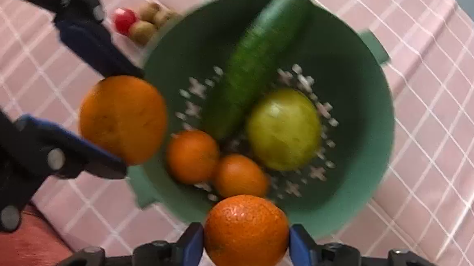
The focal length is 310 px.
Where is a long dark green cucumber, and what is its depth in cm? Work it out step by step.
Location: (252, 64)
Opposite edges: (234, 51), (276, 74)
Size in pixels = √((276 − 234)² + (74 − 51)²) = 48 px
Real size ≈ 3.7 cm
Depth = focal length × real size ÷ size in pixels = 310 × 3.7 ÷ 48 = 23.9 cm
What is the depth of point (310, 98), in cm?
29.3
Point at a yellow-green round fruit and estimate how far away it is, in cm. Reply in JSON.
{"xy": [282, 129], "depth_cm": 22.4}
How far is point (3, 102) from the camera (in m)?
0.265
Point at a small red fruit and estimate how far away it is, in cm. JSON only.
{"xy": [125, 18], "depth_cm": 26.9}
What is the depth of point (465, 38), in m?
0.334
